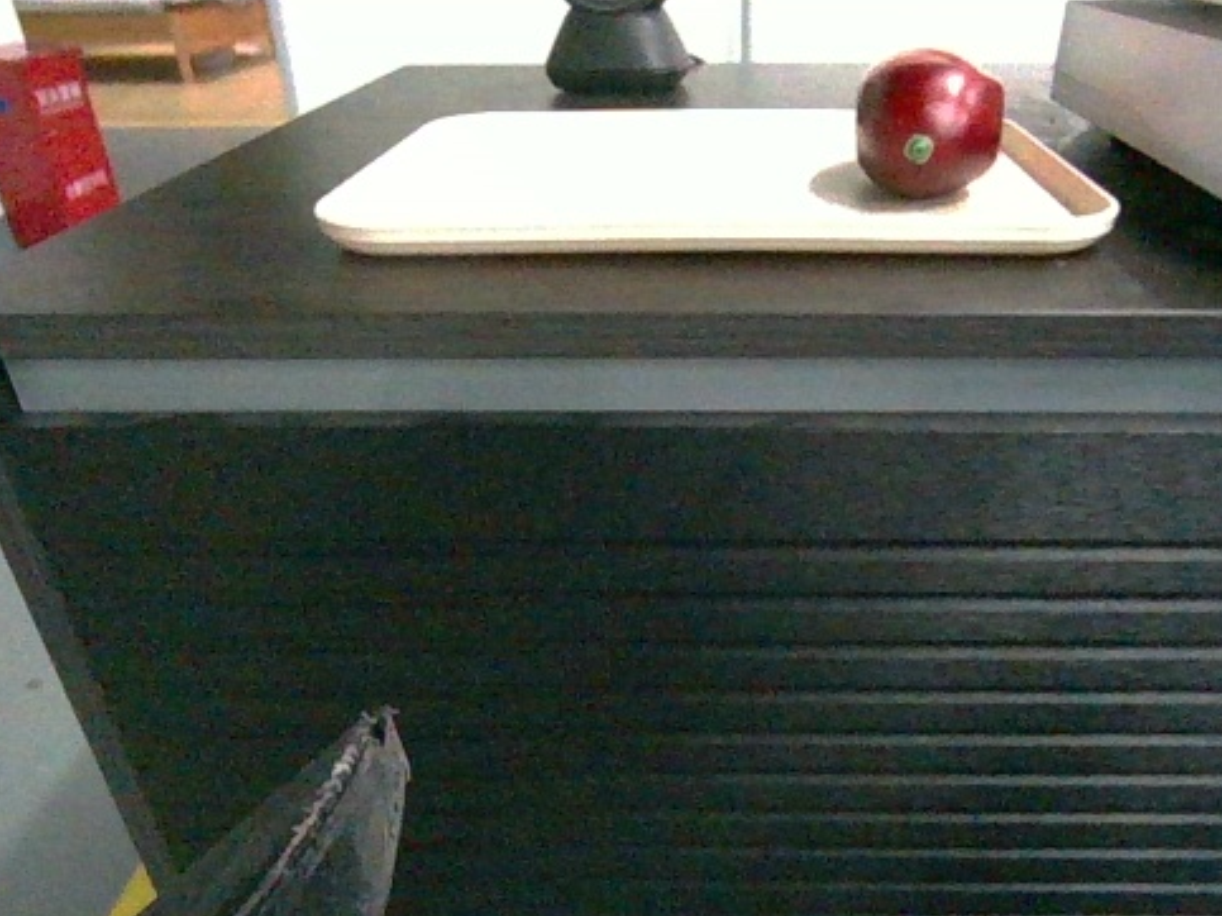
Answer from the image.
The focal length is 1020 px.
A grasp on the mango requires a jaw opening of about 6 cm.
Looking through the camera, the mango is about 40 cm away.
